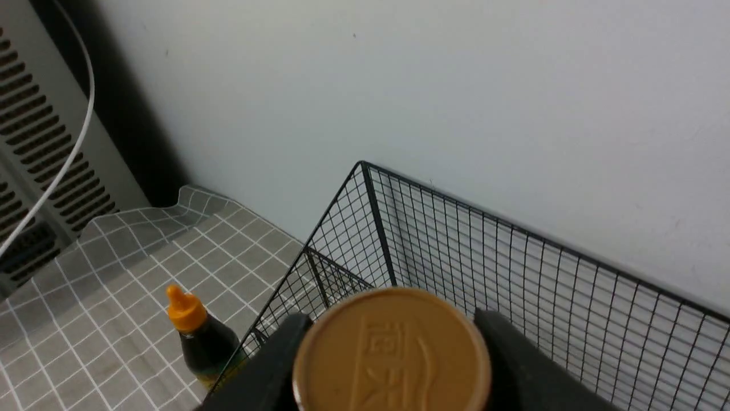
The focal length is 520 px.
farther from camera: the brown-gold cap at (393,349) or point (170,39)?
Point (170,39)
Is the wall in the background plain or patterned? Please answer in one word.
Plain
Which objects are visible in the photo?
Wire mesh basket, bottle, brown-gold cap, white cable
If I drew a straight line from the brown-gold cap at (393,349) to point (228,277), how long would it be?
739 mm
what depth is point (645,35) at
257 mm
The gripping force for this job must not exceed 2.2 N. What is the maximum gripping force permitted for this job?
The maximum permitted gripping force is 2.2 N.
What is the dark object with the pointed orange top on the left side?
It is a bottle of dark liquid with an orange cap.
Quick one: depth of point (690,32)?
244 mm
